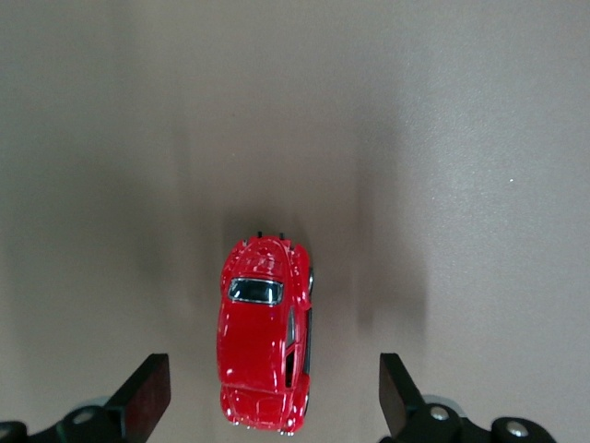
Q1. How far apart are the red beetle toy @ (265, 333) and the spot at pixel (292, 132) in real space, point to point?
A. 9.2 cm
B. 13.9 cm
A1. A.

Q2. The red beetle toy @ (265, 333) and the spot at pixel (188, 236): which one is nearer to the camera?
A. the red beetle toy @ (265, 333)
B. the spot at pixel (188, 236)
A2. A.

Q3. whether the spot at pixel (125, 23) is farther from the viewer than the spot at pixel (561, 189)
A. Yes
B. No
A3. A.

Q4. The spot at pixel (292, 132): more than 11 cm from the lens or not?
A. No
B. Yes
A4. B.

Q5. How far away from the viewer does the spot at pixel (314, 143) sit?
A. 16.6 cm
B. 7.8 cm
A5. A.

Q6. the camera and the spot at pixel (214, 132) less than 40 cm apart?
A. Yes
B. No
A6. A.

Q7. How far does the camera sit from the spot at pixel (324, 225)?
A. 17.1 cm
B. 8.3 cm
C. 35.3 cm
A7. A.

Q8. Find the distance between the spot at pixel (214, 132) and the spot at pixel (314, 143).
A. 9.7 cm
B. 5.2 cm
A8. B.

